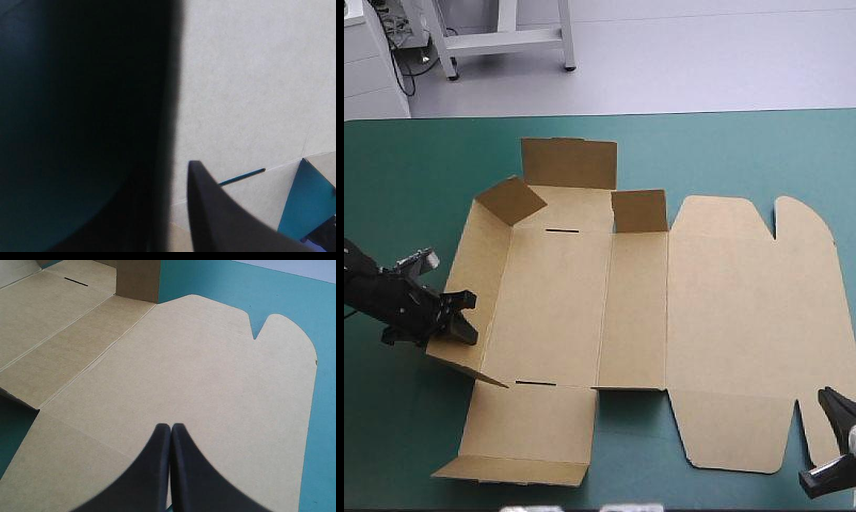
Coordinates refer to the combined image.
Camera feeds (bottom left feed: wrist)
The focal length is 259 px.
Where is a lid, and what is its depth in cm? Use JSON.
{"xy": [184, 376], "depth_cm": 36.2}
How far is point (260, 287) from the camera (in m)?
0.581
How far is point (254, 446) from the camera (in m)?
0.296
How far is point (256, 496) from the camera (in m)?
0.256
